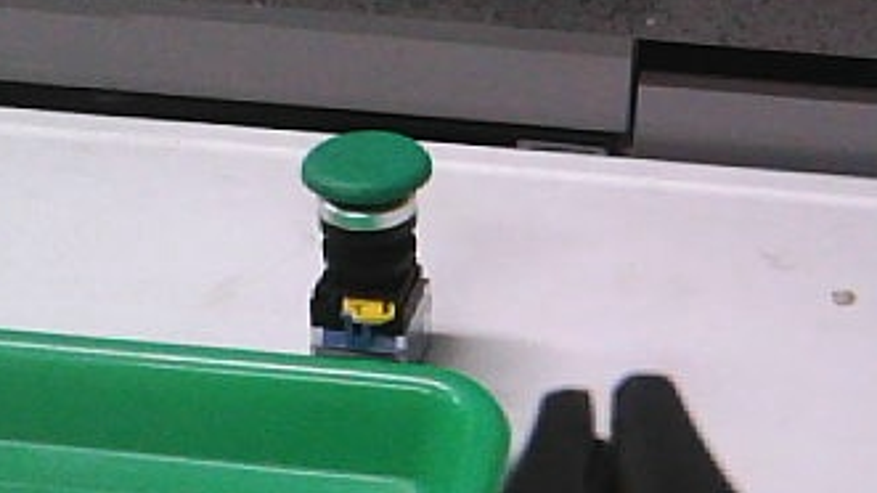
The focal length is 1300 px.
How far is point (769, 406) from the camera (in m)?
0.413
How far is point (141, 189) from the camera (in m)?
0.516
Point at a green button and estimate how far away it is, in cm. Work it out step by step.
Position in the image: (366, 168)
Edges: (303, 169), (430, 169)
Apparent size = 430 - 303 = 127 px
True size ≈ 3.7 cm
Distance = focal length · true size / apparent size = 1300 · 3.7 / 127 = 37.9 cm
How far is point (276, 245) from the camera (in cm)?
48.3
